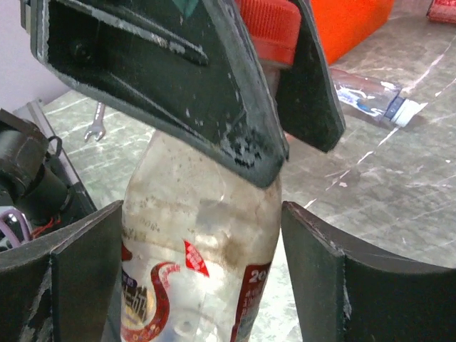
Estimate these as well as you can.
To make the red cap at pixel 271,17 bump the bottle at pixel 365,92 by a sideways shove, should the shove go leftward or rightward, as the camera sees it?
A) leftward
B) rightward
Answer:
B) rightward
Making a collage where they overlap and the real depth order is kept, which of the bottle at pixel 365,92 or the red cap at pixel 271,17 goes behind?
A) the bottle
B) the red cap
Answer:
A) the bottle
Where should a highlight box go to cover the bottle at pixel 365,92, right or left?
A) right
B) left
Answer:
A) right
